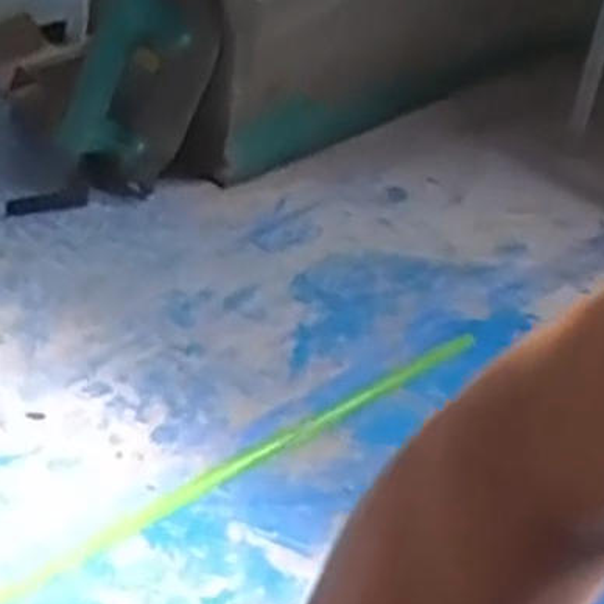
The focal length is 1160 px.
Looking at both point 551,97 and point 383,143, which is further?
point 551,97

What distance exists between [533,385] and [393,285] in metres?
0.83

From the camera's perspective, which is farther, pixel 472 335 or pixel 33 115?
pixel 33 115

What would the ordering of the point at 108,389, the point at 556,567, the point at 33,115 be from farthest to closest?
the point at 33,115 → the point at 108,389 → the point at 556,567

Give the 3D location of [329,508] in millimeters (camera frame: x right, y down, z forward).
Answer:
(22, 168, 948)

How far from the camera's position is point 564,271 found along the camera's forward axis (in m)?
1.23

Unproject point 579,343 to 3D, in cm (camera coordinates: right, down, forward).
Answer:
(8.1, 1.3, 35.6)

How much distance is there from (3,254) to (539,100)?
0.72 m

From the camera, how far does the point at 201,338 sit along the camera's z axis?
3.606 ft

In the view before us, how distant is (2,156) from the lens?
126.1 centimetres

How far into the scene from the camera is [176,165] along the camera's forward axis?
126.4 cm

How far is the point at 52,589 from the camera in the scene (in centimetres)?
86.3

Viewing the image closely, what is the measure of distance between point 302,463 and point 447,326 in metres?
0.27

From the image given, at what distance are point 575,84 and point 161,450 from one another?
827 millimetres

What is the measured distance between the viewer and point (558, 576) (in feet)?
1.28

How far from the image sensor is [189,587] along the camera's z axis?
88.4 cm

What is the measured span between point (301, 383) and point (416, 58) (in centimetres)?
56.0

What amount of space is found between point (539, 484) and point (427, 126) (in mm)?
1113

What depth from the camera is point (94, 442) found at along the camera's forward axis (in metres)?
0.99

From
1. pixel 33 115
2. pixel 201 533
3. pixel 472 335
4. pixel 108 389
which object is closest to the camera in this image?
pixel 201 533

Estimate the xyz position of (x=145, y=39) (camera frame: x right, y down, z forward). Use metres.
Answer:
(-0.155, -0.258, 1.158)

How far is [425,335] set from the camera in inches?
46.26

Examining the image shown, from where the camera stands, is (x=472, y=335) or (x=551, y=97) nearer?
(x=472, y=335)
